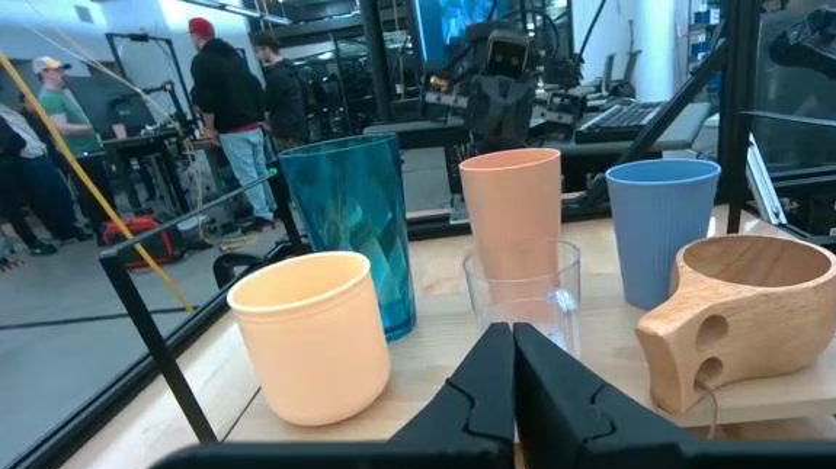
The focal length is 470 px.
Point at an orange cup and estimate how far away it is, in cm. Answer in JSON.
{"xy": [301, 304], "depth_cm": 25.6}
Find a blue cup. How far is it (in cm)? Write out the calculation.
Pixel: (663, 189)
Edges: (617, 239), (707, 226)
Apparent size = sqrt((707 - 617)**2 + (239 - 226)**2) = 91 px
Physical size ~ 6.4 cm
Depth = focal length * physical size / apparent size = 470 * 6.4 / 91 = 33.1 cm
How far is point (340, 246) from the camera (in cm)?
35.1
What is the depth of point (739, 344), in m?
0.264
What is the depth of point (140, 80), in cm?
443.4
